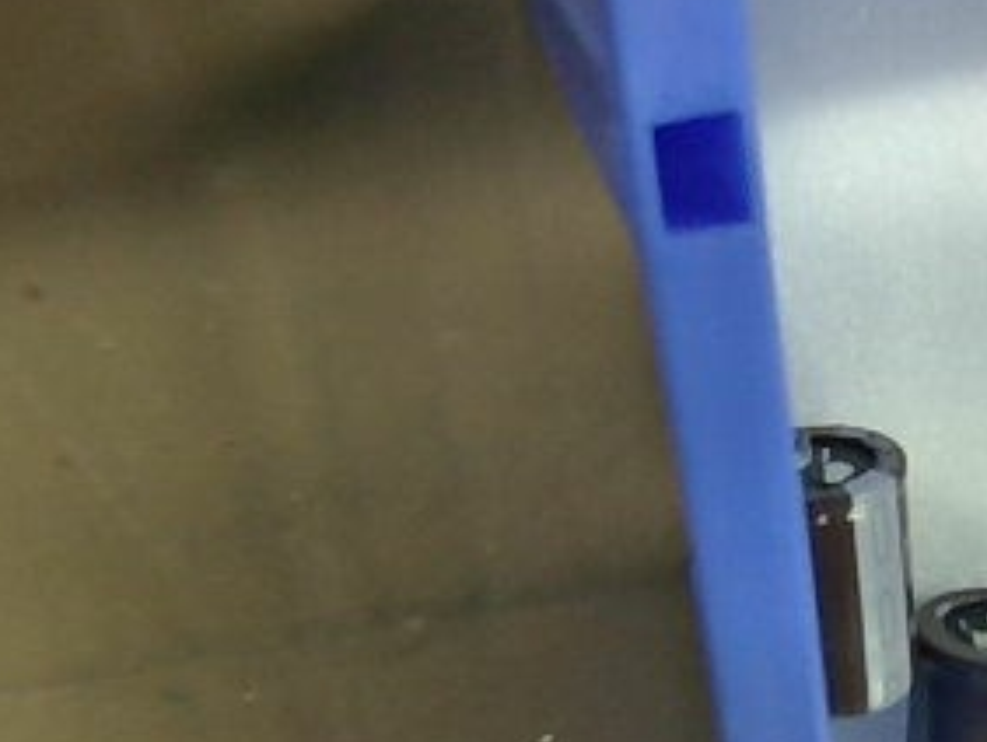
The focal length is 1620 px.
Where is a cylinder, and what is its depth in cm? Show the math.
Position in the image: (852, 470)
Edge pixels: (850, 430), (862, 713)
Size in the image = sqrt((862 - 850)^2 + (713 - 430)^2) = 283 px
Physical size: about 5.0 cm
Distance = focal length * physical size / size in the image = 1620 * 5.0 / 283 = 28.6 cm
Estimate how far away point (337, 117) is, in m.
0.268
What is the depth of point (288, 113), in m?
0.267
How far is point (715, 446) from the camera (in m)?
0.160
